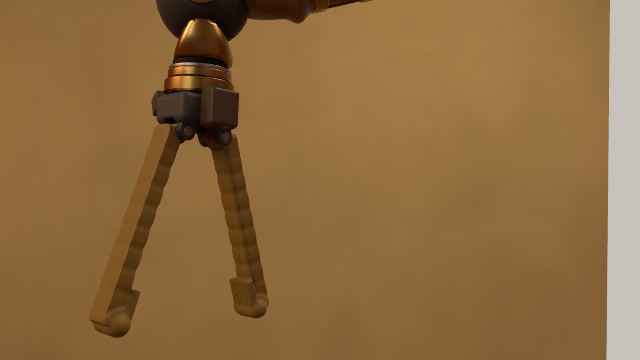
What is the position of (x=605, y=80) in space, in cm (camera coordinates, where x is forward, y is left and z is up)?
(203.6, -100.2, 34.9)

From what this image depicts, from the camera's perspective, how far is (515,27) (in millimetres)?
2036

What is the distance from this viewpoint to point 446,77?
202.0 cm

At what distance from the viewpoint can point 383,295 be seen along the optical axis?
6.482 feet

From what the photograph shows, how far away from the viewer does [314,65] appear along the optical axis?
6.590 feet

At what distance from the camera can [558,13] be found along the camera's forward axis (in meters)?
2.043

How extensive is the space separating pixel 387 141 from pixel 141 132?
843 mm

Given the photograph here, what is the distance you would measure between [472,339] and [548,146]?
0.717 metres

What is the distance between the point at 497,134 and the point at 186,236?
1126 mm

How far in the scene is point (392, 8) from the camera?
2027mm

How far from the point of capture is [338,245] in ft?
6.496

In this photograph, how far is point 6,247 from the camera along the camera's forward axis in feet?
6.389

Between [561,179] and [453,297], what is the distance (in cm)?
55.7

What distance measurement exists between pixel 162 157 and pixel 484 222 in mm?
1629

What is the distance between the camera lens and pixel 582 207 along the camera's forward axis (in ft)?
6.597

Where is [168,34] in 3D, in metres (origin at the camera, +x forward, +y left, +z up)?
(2.000, 0.522, 0.502)

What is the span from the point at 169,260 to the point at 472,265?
1.033 meters

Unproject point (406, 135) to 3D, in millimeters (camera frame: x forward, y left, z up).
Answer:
(2006, -299, 154)
